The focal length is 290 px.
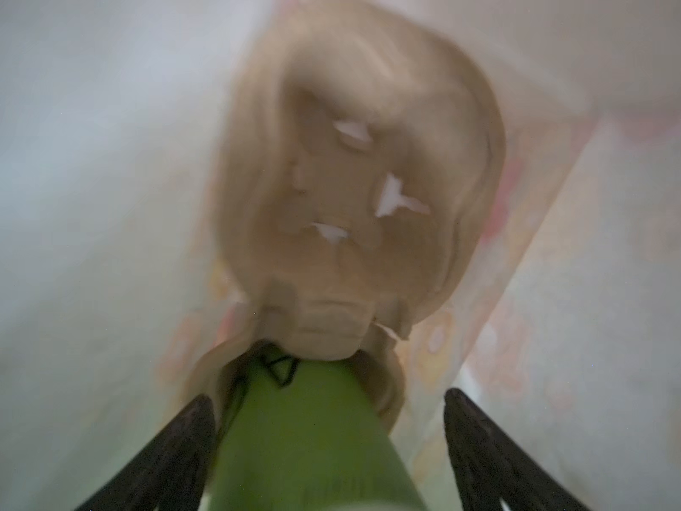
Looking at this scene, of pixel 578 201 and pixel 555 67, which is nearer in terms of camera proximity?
pixel 555 67

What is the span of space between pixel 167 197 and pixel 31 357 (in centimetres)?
14.2

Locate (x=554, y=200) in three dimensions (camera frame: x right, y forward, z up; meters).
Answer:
(0.122, 0.168, 0.030)

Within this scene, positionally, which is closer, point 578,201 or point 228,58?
point 228,58

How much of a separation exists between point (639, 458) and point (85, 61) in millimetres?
448

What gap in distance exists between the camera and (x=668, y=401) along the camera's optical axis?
22.3 cm

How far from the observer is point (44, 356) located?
0.598ft

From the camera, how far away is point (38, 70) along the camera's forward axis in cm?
13.3

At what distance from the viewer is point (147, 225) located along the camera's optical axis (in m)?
0.16

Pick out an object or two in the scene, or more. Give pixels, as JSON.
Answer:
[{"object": "tan carrier", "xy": [355, 199]}, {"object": "olive-green cup", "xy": [306, 443]}]

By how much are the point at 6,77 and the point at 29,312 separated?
0.418 feet

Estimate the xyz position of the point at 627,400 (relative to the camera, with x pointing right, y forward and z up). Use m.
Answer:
(0.209, 0.222, -0.099)

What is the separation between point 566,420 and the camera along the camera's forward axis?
22.6cm

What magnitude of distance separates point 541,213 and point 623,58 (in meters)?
0.08

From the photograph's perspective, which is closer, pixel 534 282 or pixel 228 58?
pixel 228 58

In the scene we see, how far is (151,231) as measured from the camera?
16.3 cm

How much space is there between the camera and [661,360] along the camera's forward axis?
21.1 cm

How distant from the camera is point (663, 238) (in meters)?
0.18
